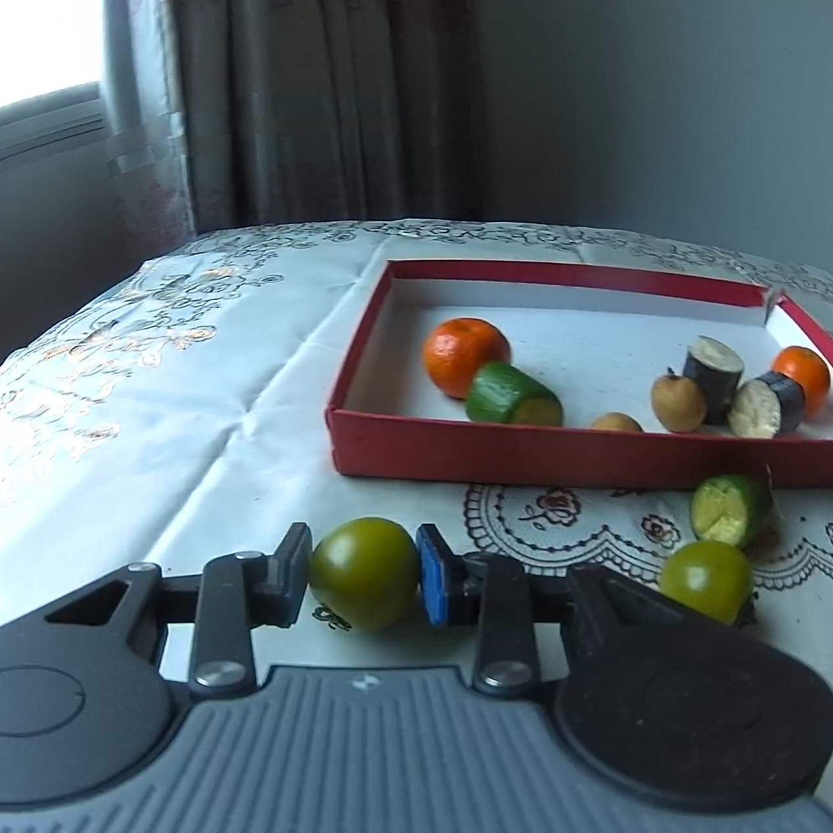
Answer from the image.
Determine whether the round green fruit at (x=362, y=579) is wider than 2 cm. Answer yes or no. yes
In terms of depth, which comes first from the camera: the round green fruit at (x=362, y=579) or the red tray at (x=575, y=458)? the round green fruit
